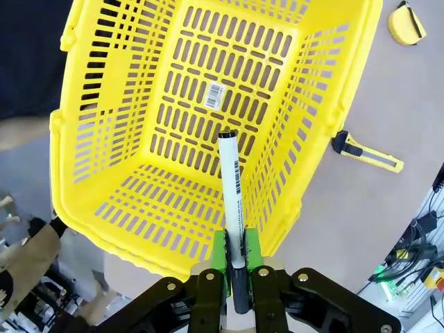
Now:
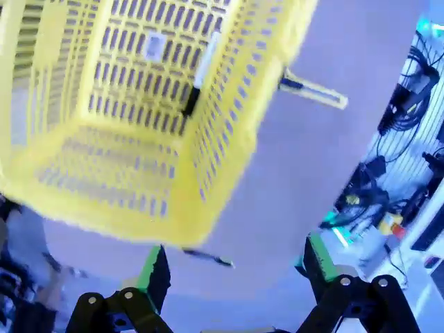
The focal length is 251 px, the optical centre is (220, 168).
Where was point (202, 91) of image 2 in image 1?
[258, 142]
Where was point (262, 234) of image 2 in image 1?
hidden
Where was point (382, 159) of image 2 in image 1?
[434, 214]
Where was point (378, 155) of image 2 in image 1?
[430, 210]
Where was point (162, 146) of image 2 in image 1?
[219, 192]
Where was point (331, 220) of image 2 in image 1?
[380, 273]
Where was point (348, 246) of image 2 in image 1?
[392, 299]
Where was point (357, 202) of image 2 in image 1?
[406, 256]
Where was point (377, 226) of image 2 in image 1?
[423, 280]
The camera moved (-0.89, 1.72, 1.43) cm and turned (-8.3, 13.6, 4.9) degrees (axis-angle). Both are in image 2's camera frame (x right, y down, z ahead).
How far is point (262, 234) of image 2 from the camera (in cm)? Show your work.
In image 1: hidden, so can't triangulate
Depth ≈ 51.8 cm
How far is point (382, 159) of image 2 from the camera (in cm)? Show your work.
In image 1: (434, 214)
Lens distortion: too large to triangulate
Depth ≈ 61.4 cm
